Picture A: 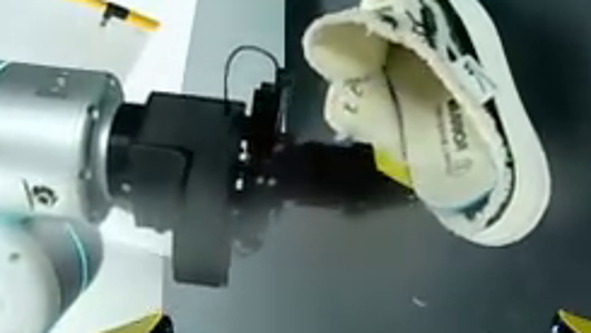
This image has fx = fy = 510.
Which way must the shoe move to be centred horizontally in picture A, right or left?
left

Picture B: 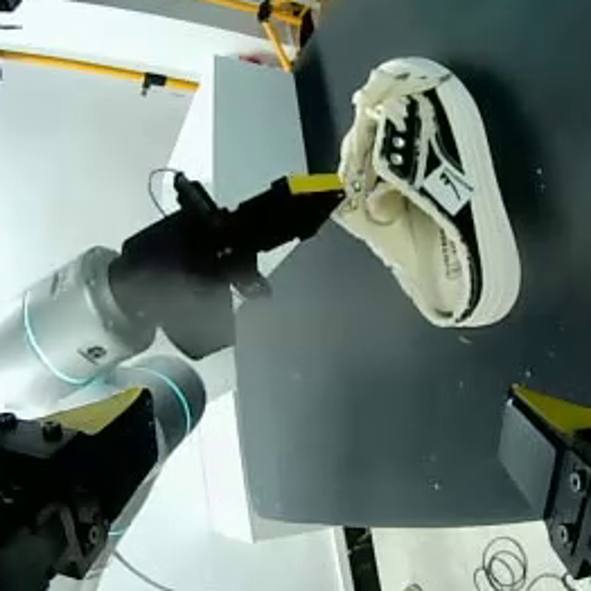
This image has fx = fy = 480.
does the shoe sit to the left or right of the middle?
right

